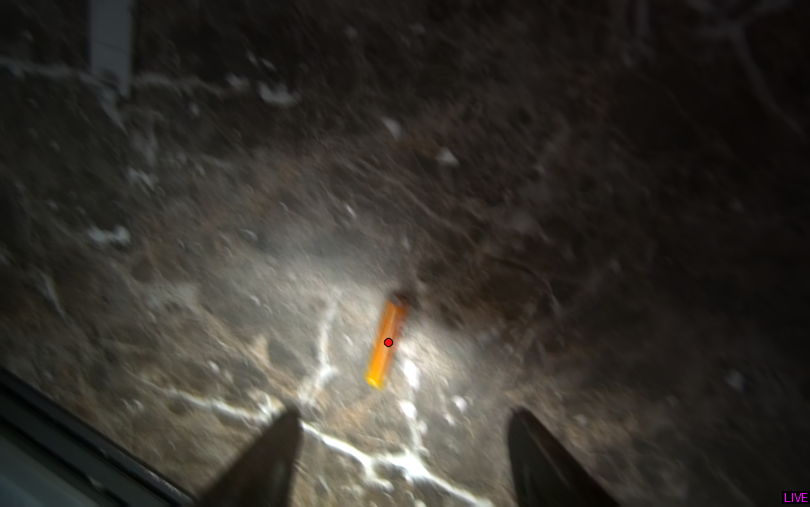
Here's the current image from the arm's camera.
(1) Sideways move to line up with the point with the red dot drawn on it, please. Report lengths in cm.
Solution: 0.5 centimetres left.
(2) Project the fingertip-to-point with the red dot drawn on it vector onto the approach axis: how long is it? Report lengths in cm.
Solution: 4.4 centimetres.
